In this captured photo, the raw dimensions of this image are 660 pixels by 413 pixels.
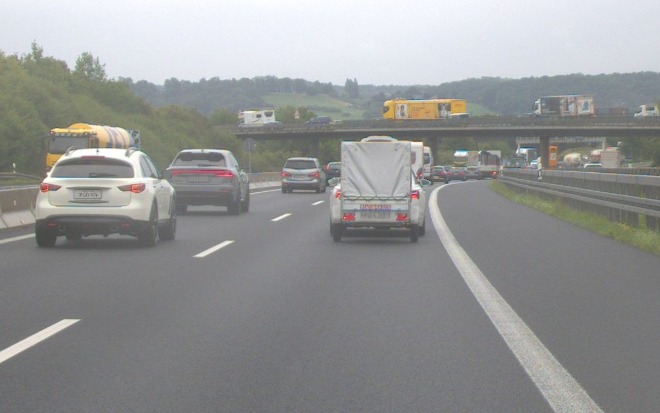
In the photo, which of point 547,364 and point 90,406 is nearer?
point 90,406

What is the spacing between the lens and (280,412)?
1196 cm

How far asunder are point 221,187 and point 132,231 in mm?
18450

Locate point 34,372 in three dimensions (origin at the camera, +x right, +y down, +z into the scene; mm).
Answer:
(-2024, 1126, 13944)

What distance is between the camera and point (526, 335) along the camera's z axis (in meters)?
17.1

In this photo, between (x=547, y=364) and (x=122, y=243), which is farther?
(x=122, y=243)

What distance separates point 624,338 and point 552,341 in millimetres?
722

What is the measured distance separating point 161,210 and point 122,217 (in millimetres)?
693

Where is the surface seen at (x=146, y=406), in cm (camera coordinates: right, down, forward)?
(-110, 119, 1222)

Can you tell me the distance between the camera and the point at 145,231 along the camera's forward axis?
33.2 meters

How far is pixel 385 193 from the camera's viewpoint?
116ft

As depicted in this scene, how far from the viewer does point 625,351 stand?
631 inches

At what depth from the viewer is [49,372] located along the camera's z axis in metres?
14.2

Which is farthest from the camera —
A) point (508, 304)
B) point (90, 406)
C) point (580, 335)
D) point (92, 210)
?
point (92, 210)

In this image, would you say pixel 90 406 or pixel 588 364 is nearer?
pixel 90 406

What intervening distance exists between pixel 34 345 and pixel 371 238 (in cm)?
1965

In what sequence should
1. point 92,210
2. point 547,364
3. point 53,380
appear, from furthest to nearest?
point 92,210 > point 547,364 > point 53,380

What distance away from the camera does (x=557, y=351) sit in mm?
15808

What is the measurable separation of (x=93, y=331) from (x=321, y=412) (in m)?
5.44

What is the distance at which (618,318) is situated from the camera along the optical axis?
19.1 metres

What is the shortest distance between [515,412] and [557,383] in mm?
1580

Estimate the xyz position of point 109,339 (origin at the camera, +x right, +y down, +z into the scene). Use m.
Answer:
(-1.79, 1.07, 16.53)

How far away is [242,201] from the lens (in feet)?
173
